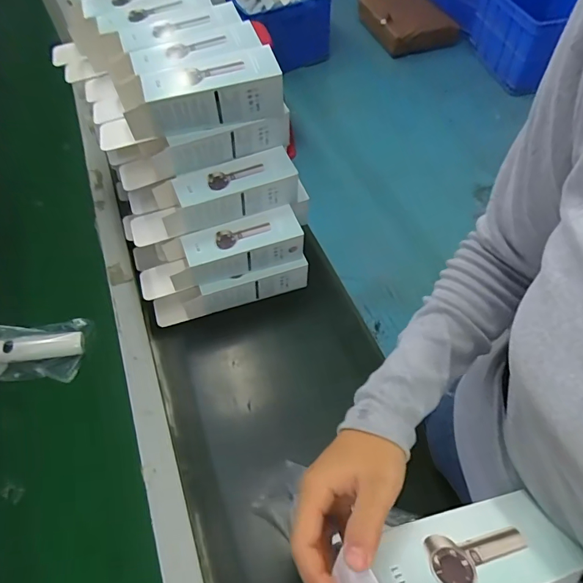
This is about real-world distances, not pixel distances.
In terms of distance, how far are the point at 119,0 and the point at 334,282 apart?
0.53m

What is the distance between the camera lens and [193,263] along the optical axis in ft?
1.88

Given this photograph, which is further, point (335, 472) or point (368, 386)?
point (368, 386)

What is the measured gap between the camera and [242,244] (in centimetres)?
58.7

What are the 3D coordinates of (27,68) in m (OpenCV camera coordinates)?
(-0.638, -0.537, 1.049)

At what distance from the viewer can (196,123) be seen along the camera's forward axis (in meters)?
0.54

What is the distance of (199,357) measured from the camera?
0.63m

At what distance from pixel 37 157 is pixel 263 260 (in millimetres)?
792

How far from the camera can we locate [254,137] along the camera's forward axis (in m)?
0.58

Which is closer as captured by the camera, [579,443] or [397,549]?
[579,443]

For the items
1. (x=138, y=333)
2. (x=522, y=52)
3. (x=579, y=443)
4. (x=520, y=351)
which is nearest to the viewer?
(x=579, y=443)

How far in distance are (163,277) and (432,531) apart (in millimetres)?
468

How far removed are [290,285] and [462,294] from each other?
1.117 feet

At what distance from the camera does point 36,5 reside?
99.5cm

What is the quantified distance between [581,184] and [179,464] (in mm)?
510

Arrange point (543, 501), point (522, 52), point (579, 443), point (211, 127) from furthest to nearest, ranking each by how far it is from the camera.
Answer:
point (522, 52) → point (211, 127) → point (543, 501) → point (579, 443)

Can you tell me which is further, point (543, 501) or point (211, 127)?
point (211, 127)

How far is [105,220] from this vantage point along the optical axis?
0.78 meters

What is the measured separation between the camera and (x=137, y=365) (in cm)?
60.9

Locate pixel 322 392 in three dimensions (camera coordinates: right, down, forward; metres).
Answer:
(0.042, 0.136, 0.589)

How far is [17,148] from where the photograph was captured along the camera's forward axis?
1057 mm

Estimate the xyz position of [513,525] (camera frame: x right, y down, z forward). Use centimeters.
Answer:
(15.7, 16.6, 30.8)

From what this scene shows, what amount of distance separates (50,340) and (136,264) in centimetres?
18.1
